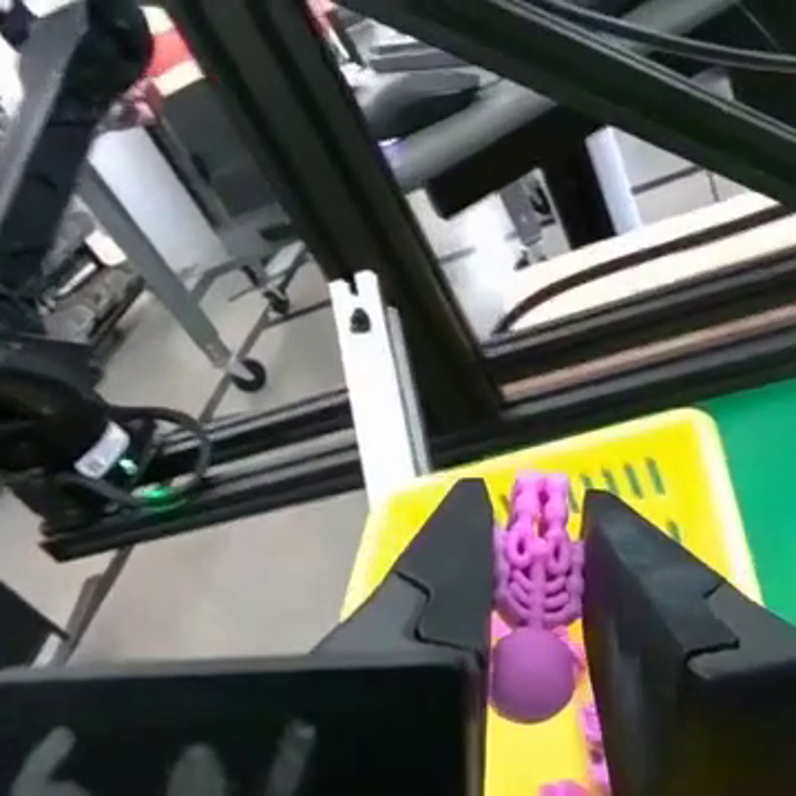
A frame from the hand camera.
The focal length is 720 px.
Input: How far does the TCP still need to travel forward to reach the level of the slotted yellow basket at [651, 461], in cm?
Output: Around 9.7cm forward.
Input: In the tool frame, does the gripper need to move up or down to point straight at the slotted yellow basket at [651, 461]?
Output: You'd move down.
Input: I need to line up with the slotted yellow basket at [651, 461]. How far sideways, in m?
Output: About 0.042m right.
